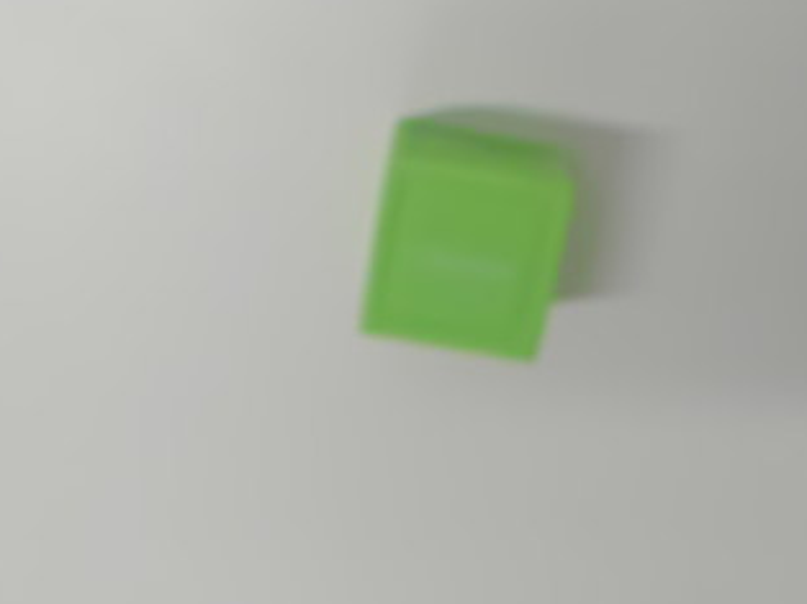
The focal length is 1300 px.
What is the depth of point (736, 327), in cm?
43.2
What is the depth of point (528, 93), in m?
0.41
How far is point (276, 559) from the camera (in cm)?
45.9
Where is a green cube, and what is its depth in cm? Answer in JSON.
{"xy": [476, 206], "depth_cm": 36.7}
